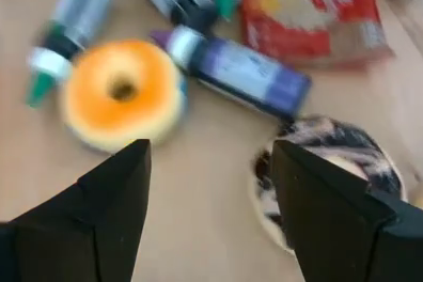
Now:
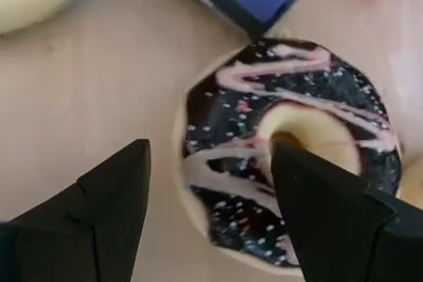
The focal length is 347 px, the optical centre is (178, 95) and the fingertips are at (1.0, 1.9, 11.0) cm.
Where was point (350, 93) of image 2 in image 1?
[350, 140]
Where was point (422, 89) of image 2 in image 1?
[421, 132]
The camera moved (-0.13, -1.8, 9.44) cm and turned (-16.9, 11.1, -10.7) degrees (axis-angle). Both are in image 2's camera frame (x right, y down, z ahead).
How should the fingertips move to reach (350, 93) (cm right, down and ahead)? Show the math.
Match in image 1: (350, 140)
Lens distortion: small
With the camera's turn undone = (350, 140) rotated by (16.9, -11.1, 10.7) degrees = (271, 61)
Shift in x = 271 - 350 = -79 px
Pixels from centre = 271 - 178 = 93 px
Depth = (focal length × move right - pixels from centre × move ahead) / shift = (347 × (-0.13) - 93 × 9.44) / (-79) = (-45.11 - 877.92) / (-79) = -923.03 / (-79) = 11.7 cm
Right of the camera = (x - centre x) × depth / focal length = (350 - 178) × 11.7 / 347 = 5.8 cm
Down from the camera = (y - centre y) × depth / focal length = (93 - 95) × 11.7 / 347 = -0.1 cm
Offset = (right, down, depth) - fingertips = (5.8, -0.1, 11.7) - (1.0, 1.9, 11.0) = (4.8, -2.0, 0.7) cm
If I closed now, would that point be between the fingertips? maybe
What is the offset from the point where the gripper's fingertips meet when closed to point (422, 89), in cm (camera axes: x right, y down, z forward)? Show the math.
Match in image 1: (421, 132)
Lens distortion: small
With the camera's turn undone = (421, 132) rotated by (16.9, -11.1, 10.7) degrees = (330, 65)
Shift in x = 330 - 422 = -92 px
Pixels from centre = 330 - 178 = 152 px
Depth = (focal length × move right - pixels from centre × move ahead) / shift = (347 × (-0.13) - 152 × 9.44) / (-92) = (-45.11 - 1434.88) / (-92) = -1479.99 / (-92) = 16.1 cm
Right of the camera ≈ 11.5 cm
Down from the camera ≈ -0.3 cm
Offset = (right, down, depth) - fingertips = (11.5, -0.3, 16.1) - (1.0, 1.9, 11.0) = (10.5, -2.2, 5.1) cm
If I closed now, would that point be between the fingertips? no
